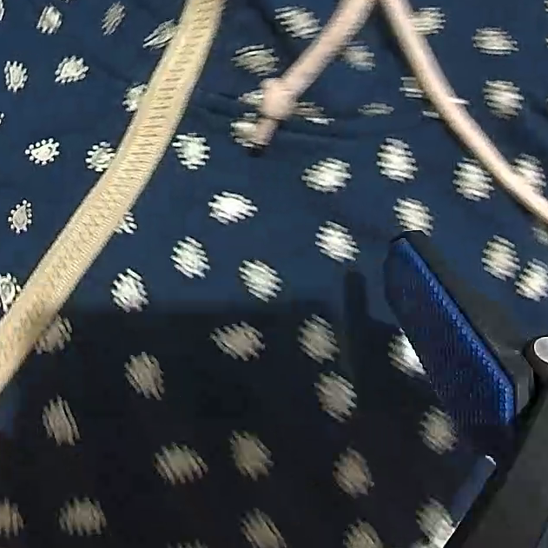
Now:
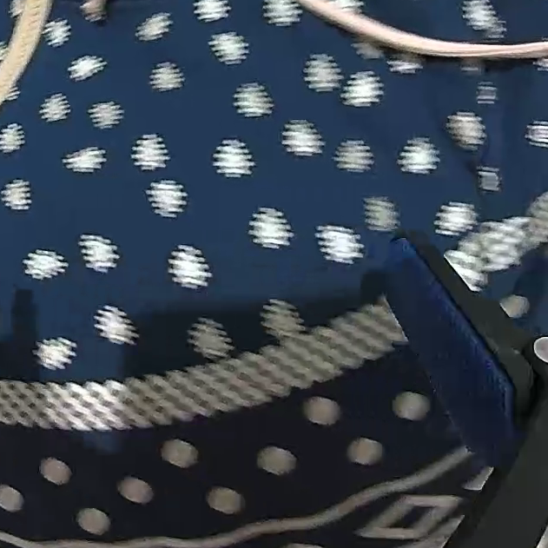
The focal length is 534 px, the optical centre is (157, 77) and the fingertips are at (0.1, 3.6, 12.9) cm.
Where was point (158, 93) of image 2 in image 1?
[327, 261]
